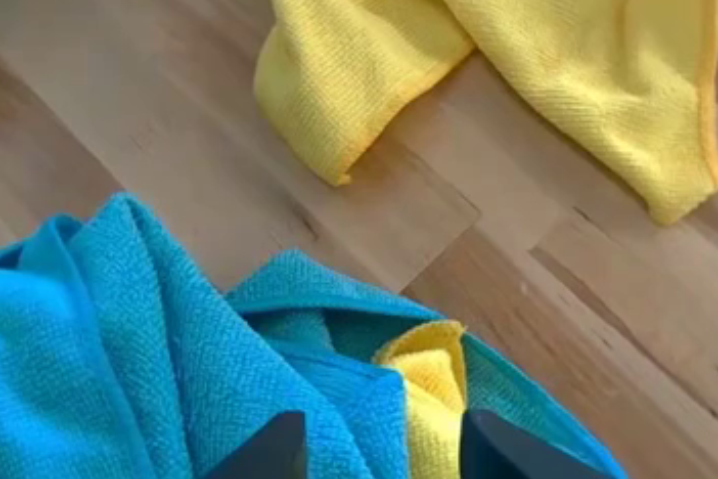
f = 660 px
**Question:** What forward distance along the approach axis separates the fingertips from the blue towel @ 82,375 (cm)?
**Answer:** Approx. 5.8 cm

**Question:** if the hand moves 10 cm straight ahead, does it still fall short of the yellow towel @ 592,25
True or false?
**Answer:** True

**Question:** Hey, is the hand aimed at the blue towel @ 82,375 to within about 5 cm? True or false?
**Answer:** False

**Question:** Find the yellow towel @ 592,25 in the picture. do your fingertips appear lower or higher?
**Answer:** Lower

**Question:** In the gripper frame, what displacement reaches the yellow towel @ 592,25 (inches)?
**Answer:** 3.3 in to the right, 2.9 in up, 6.6 in forward

